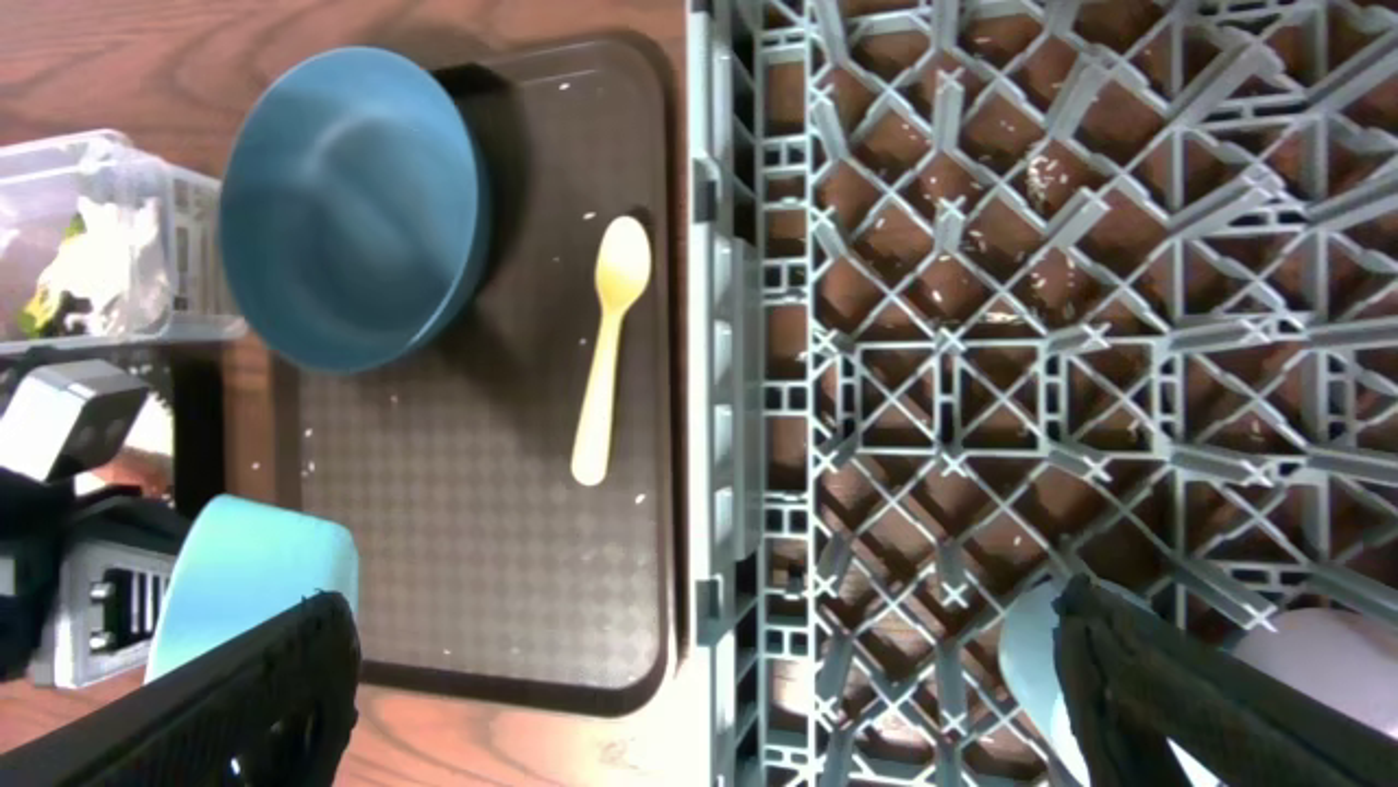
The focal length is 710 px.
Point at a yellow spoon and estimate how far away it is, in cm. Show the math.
Location: (623, 259)
Edge pixels: (595, 483), (630, 216)
Span in pixels = sqrt((630 - 595)^2 + (483 - 216)^2) = 269 px
Physical span: about 16.0 cm
Depth = focal length * physical span / span in pixels = 710 * 16.0 / 269 = 42.2 cm
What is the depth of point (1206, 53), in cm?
33.2
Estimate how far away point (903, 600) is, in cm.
38.0
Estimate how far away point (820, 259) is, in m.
0.388
